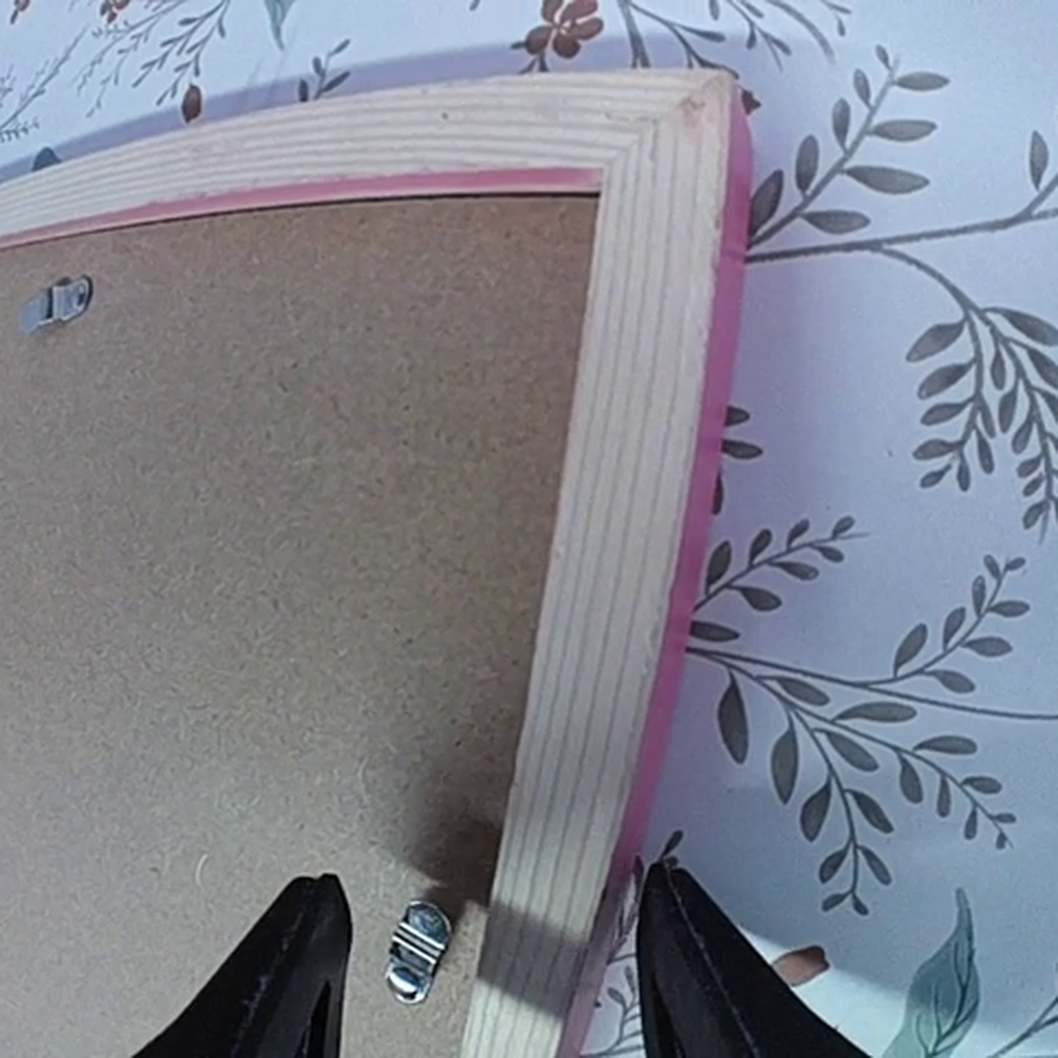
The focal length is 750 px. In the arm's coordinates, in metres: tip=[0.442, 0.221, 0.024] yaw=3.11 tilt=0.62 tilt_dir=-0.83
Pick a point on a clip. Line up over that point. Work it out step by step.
Clip: pixel (417, 948)
Where the gripper would land: (487, 908)
Offset right in the picture ~ -0.016 m
Offset up in the picture ~ -0.013 m
Picture right, in the arm's axes = (cos(yaw), sin(yaw)) = (cos(3.11), sin(3.11)) = (-1.000, 0.032)
Picture up, in the arm's axes = (-sin(yaw), cos(yaw)) = (-0.032, -1.000)
Move = offset right * picture right + offset up * picture up = -0.016 * (-1.000, 0.032) + (-0.013) * (-0.032, -1.000) = (0.016, 0.012) m
New position = tip + move = (0.442, 0.221) + (0.016, 0.012) = (0.458, 0.233) m
Distance to move = sqrt(0.016**2 + 0.012**2) = 0.02000 m
Already lined up (within 0.02 m)? 0.02000 >= 0.02, so no
